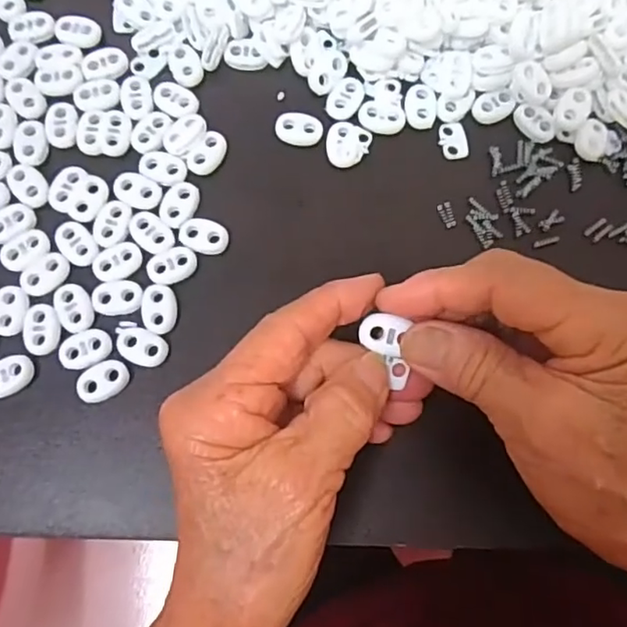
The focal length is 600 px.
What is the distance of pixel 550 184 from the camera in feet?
0.932

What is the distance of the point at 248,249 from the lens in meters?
0.276

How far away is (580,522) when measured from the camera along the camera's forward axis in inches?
7.19

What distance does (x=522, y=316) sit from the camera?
0.185 metres

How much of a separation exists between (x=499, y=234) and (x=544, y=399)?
0.118 m

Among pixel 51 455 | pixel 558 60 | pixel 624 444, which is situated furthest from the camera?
pixel 558 60

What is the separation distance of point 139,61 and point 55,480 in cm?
20.0

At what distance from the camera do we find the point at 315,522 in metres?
0.181

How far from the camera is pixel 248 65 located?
293 millimetres

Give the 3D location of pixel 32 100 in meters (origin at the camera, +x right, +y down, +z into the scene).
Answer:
(-0.135, -0.102, 0.286)

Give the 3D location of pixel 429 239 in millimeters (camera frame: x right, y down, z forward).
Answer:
(54, -35, 280)

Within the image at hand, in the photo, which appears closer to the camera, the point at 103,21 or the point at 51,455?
the point at 51,455

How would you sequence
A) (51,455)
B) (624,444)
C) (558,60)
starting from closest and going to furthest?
(624,444), (51,455), (558,60)

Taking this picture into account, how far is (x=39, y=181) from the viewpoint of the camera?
0.278 meters

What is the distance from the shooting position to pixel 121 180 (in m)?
0.277

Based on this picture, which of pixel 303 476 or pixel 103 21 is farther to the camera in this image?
pixel 103 21

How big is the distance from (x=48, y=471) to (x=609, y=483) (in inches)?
8.52

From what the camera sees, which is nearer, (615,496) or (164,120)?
(615,496)

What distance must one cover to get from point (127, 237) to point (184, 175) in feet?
0.130

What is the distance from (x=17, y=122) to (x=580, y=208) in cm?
27.1

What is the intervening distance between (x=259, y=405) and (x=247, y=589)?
5.5cm

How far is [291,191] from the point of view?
284 millimetres

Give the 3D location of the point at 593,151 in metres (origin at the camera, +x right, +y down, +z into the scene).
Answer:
(0.132, -0.077, 0.282)
